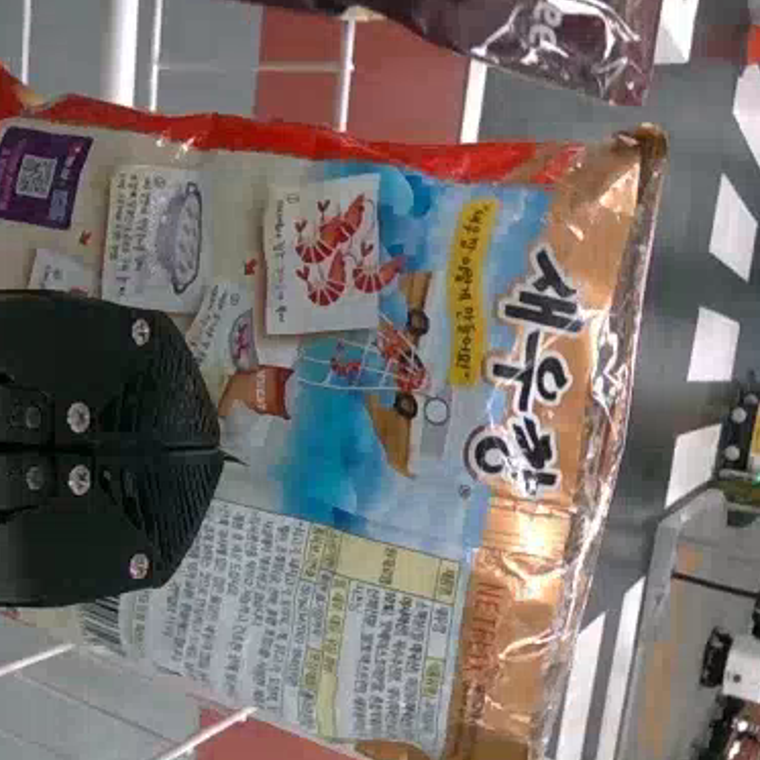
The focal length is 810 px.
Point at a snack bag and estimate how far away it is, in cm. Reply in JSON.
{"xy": [408, 316], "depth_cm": 19.0}
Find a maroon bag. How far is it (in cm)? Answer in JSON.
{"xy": [567, 21], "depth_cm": 21.0}
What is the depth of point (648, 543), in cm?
538.7
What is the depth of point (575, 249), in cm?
18.3
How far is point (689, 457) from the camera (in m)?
5.85
